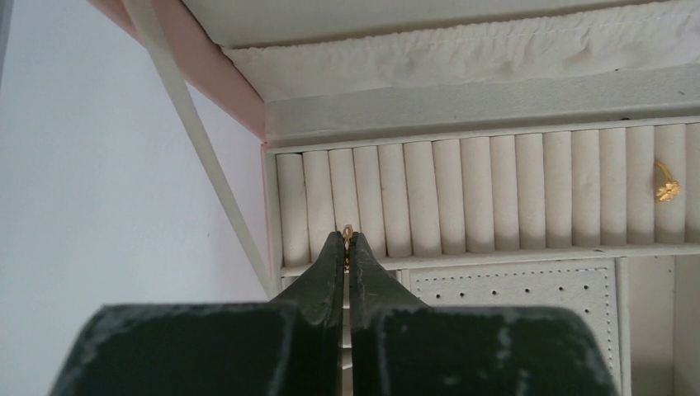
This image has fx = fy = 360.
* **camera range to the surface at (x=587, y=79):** 16 centimetres.
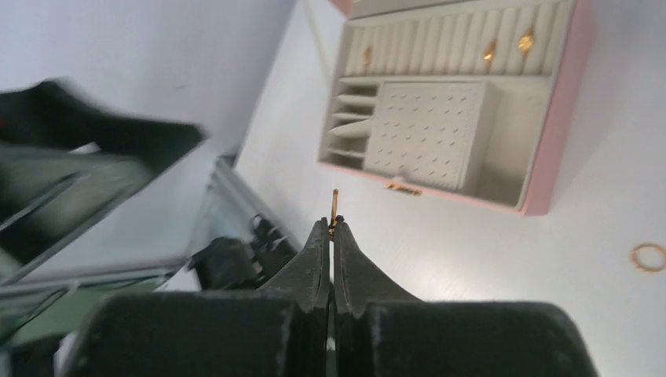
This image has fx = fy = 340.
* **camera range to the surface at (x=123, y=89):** 54 centimetres.
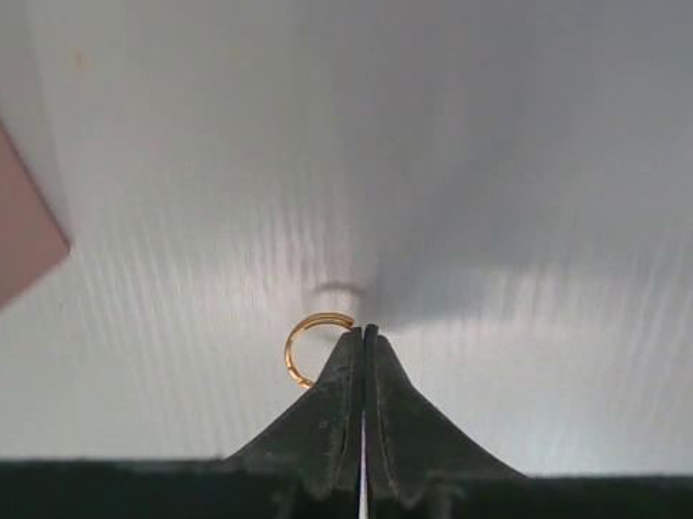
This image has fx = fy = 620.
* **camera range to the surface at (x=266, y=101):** 13 centimetres.
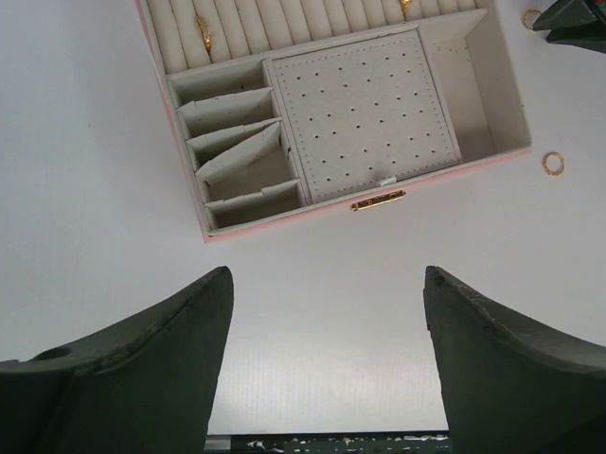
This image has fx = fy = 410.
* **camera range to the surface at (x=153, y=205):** 33 centimetres.
